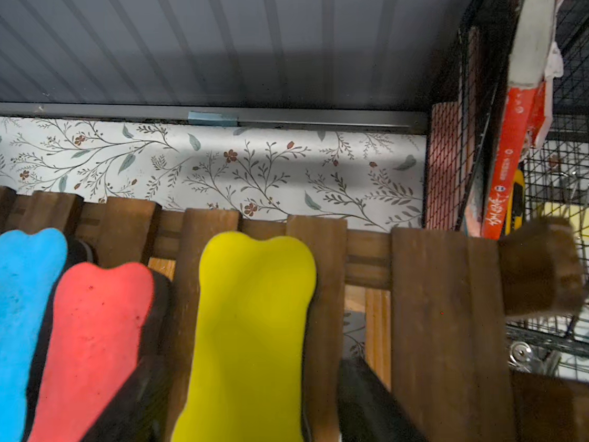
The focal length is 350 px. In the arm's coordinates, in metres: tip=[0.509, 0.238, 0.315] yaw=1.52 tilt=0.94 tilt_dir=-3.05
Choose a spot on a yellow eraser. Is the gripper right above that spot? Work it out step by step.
Yellow eraser: pixel (246, 333)
Spot straight below the gripper: (261, 374)
Error right in the picture ≈ -0.006 m
Error up in the picture ≈ 0.010 m
Picture right, in the arm's axes = (cos(yaw), sin(yaw)) = (cos(1.52), sin(1.52)) = (0.051, 0.999)
Picture up, in the arm's axes = (-sin(yaw), cos(yaw)) = (-0.999, 0.051)
Move = error right × picture right + error up × picture up = -0.006 × (0.051, 0.999) + 0.010 × (-0.999, 0.051) = (-0.010, -0.005) m
Goal = tip + move = (0.509, 0.238) + (-0.010, -0.005) = (0.499, 0.233) m
Distance to move = √((-0.010)² + (-0.005)²) = 0.011 m
Lined up (within 0.02 m)? 0.011 < 0.02, so yes
